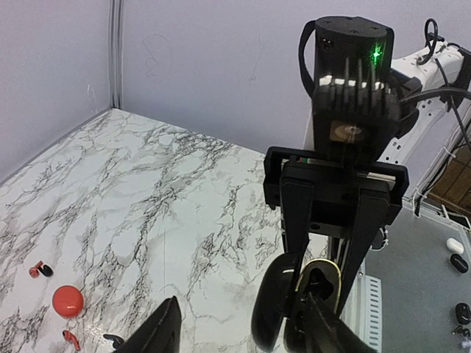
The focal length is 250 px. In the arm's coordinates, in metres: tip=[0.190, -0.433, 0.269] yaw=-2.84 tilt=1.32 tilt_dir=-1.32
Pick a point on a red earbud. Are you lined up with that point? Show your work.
Red earbud: at (69, 336)
Going straight down, the gripper lands: below the picture
Error right in the picture: about -0.184 m
Error up in the picture: about 0.010 m
Picture right, in the arm's axes = (cos(yaw), sin(yaw)) = (cos(-2.84), sin(-2.84)) = (-0.955, -0.297)
Picture up, in the arm's axes = (-sin(yaw), cos(yaw)) = (0.297, -0.955)
Move = error right * picture right + error up * picture up = -0.184 * (-0.955, -0.297) + 0.010 * (0.297, -0.955) = (0.179, 0.045) m
Target = tip + move = (0.190, -0.433) + (0.179, 0.045) = (0.369, -0.388) m
Distance to move = sqrt(0.179^2 + 0.045^2) = 0.185 m
Lined up (within 0.02 m)? 0.185 >= 0.02, so no
